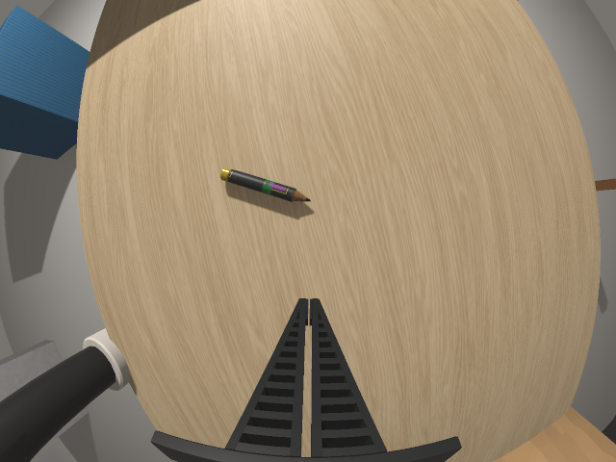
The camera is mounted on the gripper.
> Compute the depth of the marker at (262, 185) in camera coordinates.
21.4 cm.
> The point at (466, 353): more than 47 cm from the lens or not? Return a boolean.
False
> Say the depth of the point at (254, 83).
22.3 cm.
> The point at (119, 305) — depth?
24.5 cm.
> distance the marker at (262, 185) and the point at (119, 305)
24.4 cm.
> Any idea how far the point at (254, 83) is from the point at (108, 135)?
21.0 cm.
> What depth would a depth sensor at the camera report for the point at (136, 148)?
23.5 cm.
